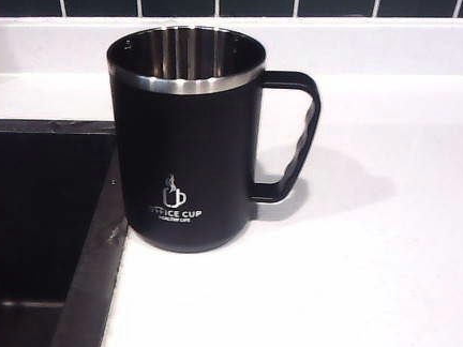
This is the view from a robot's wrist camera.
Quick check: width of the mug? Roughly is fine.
A grasp on the mug requires a jaw opening of about 11 cm.
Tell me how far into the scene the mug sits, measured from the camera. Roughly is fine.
From the lens, the mug is about 23 cm away.
